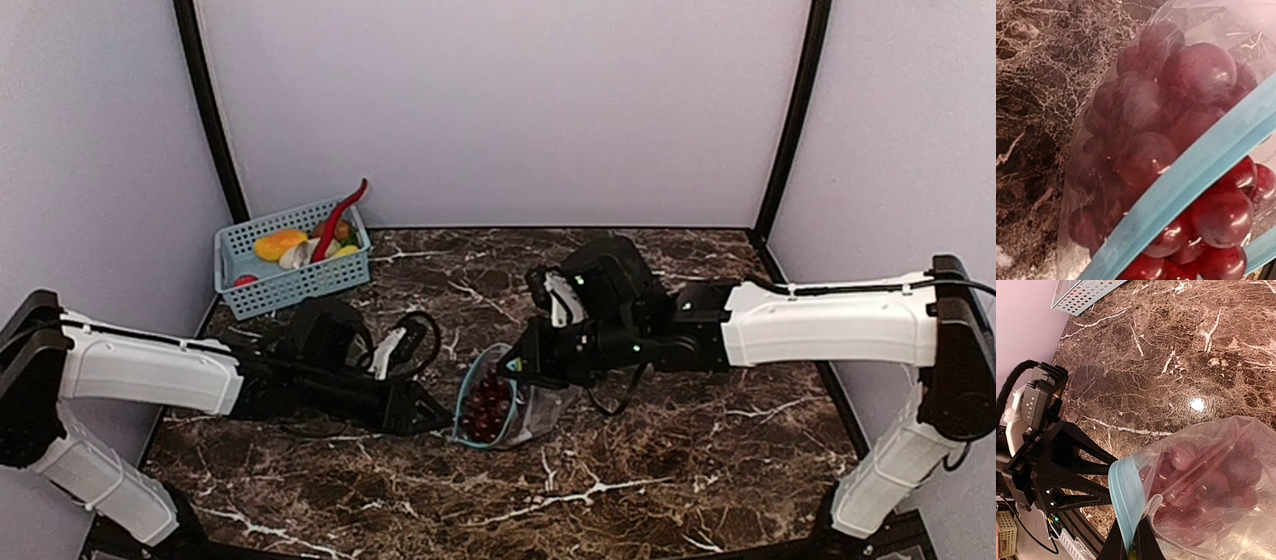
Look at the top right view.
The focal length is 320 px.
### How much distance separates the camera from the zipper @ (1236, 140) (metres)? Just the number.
0.075

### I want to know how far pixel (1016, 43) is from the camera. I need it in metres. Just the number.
0.188

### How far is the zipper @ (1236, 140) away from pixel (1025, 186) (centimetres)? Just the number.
12.8

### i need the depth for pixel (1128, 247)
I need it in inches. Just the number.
3.6

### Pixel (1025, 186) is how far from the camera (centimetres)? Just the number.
16.8

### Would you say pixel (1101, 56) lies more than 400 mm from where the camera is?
Nope

